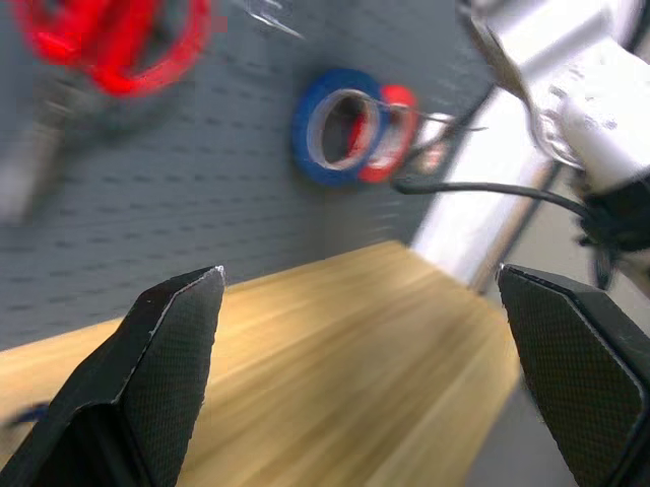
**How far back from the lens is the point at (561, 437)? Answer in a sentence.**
The distance from the camera to the point at (561, 437) comes out to 0.076 m.

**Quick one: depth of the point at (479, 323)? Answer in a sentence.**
The distance between the lens and the point at (479, 323) is 0.590 m.

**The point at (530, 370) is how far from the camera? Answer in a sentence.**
The picture puts the point at (530, 370) at a depth of 0.089 m.

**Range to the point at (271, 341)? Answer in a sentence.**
In camera coordinates, the point at (271, 341) has a depth of 0.401 m.

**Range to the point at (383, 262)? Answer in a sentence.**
Along the camera's viewing axis, the point at (383, 262) is 0.643 m out.

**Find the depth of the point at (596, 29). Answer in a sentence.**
The distance from the camera to the point at (596, 29) is 0.179 m.

